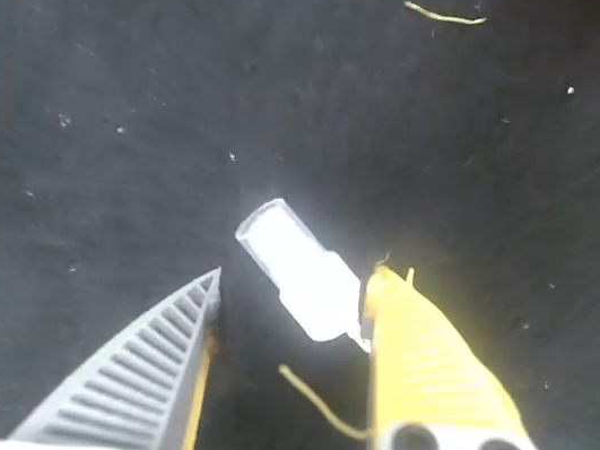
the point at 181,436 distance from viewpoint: 9 cm
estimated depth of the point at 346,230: 17 cm
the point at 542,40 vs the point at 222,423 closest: the point at 542,40
